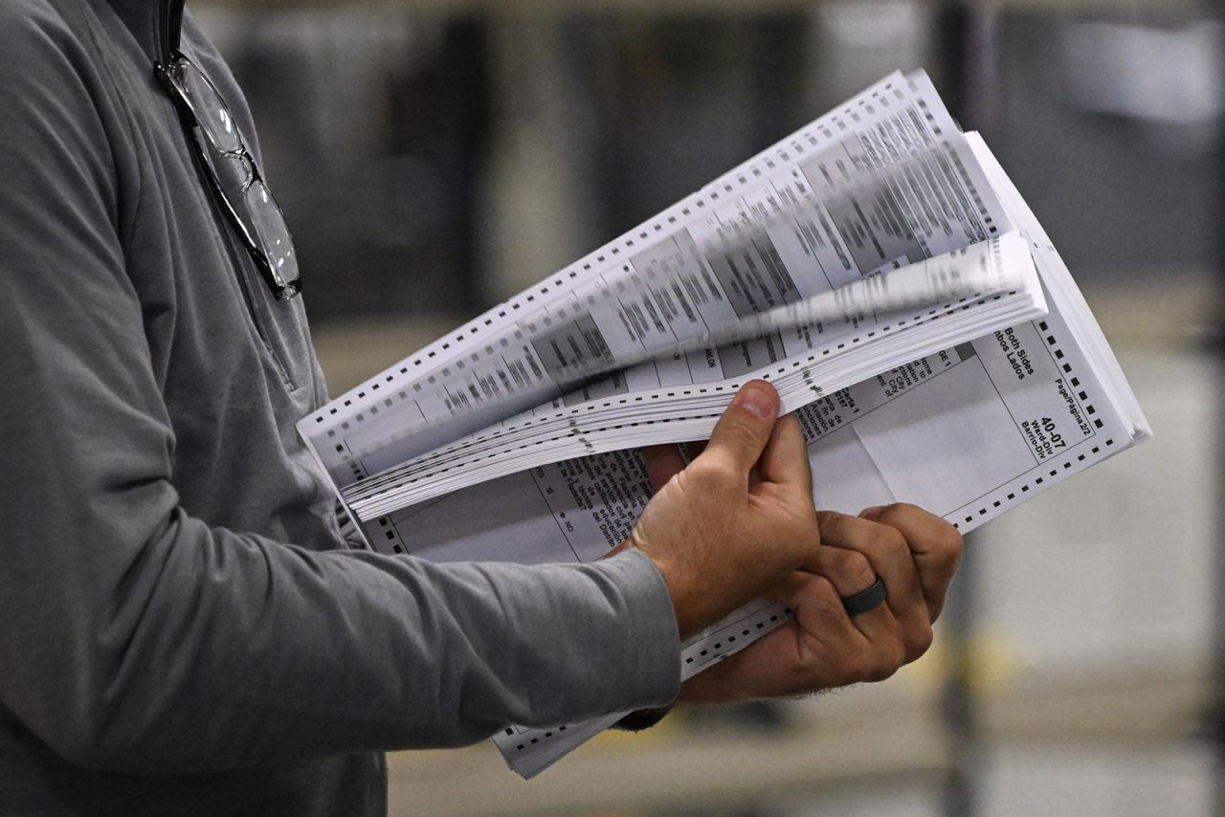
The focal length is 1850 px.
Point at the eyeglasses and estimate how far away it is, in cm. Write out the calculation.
Pixel: (234, 174)
Edge pixels: (175, 52), (296, 294)
Apparent size = √((296 − 175)² + (294 − 52)²) = 271 px
Actual size ≈ 13.0 cm
Depth = focal length × actual size ÷ apparent size = 1850 × 13.0 ÷ 271 = 88.7 cm
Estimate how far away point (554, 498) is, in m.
0.90
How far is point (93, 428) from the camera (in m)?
0.71
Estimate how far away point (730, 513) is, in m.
0.84
